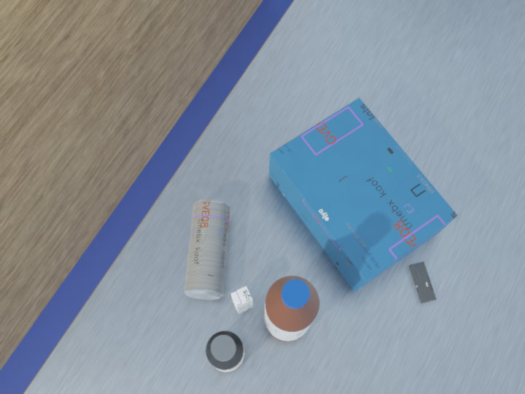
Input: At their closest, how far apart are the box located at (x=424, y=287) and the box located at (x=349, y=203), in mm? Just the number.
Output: 13
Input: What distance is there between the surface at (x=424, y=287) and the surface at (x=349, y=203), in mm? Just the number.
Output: 166
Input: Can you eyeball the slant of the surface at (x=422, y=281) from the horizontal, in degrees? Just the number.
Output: 0
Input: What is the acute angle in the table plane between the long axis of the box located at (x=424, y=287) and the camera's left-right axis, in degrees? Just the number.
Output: 77
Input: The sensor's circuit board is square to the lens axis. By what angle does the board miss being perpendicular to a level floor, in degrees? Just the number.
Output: 70
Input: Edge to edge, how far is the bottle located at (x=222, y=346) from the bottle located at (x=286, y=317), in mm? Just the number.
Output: 40
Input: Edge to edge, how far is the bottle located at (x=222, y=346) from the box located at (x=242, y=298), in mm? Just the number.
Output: 33
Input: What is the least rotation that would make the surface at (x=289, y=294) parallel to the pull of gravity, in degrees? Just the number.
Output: 90
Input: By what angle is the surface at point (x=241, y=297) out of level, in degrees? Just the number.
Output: 0
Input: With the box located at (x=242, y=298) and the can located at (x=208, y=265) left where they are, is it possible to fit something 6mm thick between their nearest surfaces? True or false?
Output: True
